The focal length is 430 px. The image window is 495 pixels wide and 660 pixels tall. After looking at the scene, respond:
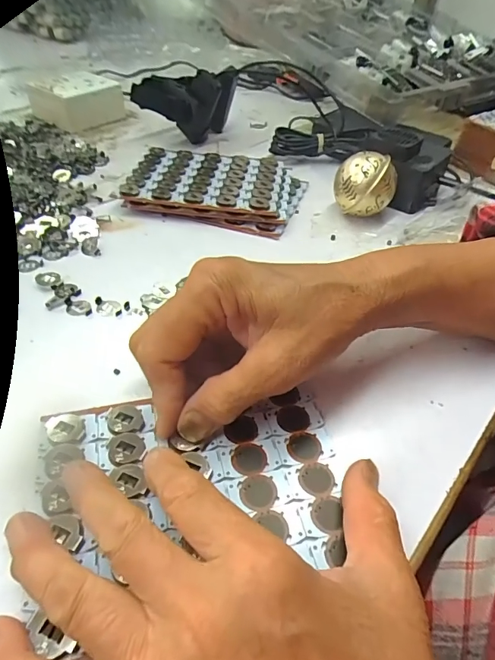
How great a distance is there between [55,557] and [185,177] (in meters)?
0.349

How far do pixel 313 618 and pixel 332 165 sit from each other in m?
0.463

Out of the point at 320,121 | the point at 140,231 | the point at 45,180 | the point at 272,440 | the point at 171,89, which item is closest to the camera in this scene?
the point at 272,440

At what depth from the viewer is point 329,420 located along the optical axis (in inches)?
9.45

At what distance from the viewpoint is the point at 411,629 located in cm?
14.4

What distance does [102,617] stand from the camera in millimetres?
142

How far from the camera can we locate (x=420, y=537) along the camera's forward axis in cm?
19.7

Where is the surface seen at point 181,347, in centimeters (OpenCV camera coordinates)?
(-3.1, 0.8, 20.2)

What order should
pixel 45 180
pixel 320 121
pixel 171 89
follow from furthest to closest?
pixel 320 121
pixel 171 89
pixel 45 180

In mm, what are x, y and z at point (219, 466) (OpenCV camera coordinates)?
(-15, 69, 217)

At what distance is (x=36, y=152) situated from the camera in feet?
1.504

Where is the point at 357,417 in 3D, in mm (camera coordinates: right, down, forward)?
(63, 50, 244)

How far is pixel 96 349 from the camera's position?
0.948 ft

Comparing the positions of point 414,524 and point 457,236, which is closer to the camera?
point 414,524

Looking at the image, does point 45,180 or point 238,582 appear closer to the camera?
point 238,582

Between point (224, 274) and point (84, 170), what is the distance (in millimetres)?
330

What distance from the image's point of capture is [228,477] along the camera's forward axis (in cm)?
21.2

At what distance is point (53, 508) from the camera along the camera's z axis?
194mm

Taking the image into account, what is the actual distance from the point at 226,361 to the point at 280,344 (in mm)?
54

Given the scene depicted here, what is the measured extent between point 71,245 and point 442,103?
492mm

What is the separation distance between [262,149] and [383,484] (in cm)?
42.8

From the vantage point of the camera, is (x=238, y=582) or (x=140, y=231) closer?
(x=238, y=582)

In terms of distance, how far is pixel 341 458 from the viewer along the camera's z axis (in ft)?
0.731
